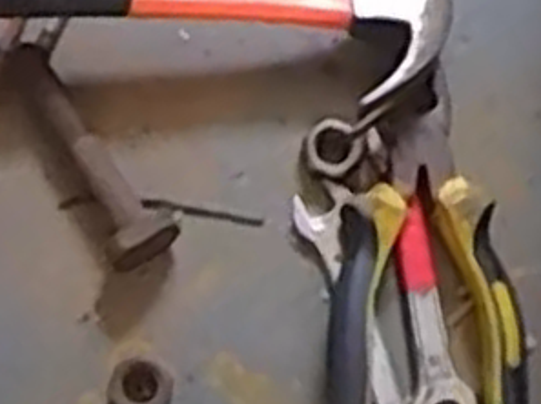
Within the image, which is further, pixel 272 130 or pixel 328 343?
pixel 272 130

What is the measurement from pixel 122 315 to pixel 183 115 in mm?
100

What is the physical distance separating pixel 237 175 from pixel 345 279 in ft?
0.251

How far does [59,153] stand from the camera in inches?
23.14

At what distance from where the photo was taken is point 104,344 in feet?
1.867

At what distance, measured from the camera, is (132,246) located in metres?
0.557

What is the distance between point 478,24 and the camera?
616mm

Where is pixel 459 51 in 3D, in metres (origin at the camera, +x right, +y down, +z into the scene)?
(0.090, -0.072, 0.610)

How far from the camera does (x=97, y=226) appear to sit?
1.898 ft

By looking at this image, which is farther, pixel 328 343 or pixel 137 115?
pixel 137 115

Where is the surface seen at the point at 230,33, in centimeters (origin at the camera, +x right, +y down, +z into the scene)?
(-1.9, -8.1, 60.9)

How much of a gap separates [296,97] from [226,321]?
112 mm

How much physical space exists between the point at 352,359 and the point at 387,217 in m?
0.067

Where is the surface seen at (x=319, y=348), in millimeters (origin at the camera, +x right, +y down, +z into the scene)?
(22, 66, 570)

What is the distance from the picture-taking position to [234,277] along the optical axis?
57.5cm

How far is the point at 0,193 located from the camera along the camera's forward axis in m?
0.587

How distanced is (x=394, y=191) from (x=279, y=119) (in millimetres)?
69

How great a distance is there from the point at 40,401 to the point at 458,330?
18.7 centimetres

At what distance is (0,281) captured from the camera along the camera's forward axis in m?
0.575

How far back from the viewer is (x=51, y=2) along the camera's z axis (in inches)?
22.66
